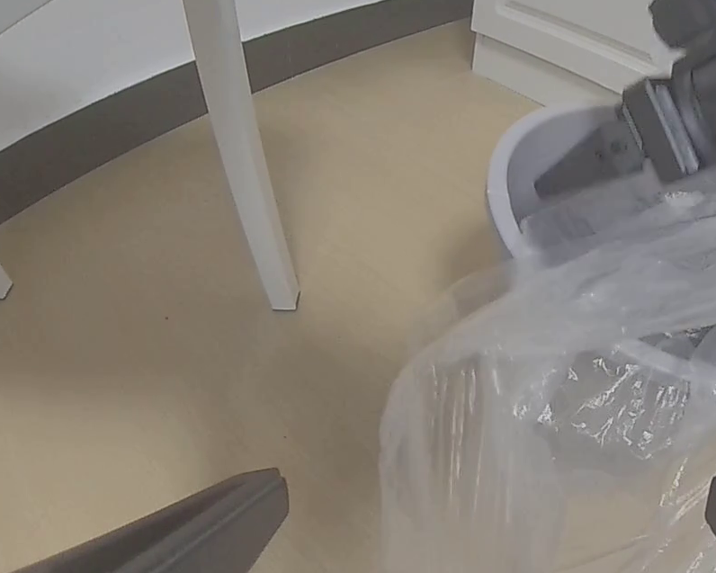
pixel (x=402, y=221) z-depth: 56.6 cm.
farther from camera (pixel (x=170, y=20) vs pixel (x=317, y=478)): Pixel (x=170, y=20).
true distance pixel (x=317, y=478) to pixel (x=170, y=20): 64.1 cm.
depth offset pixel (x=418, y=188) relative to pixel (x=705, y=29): 45.2 cm.
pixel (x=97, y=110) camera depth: 63.8 cm.
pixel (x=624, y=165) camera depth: 19.3 cm.
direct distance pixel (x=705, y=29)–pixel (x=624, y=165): 7.8 cm.
